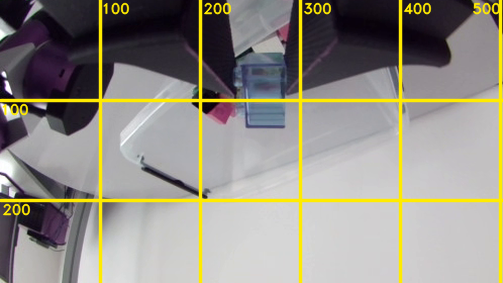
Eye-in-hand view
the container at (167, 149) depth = 287 millimeters.
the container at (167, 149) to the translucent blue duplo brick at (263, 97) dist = 218 millimeters.
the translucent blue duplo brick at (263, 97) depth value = 104 millimeters.
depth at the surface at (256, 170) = 326 millimeters.
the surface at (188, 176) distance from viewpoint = 299 millimeters.
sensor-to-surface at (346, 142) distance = 252 millimeters.
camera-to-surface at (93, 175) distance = 631 millimeters.
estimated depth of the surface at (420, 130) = 431 millimeters.
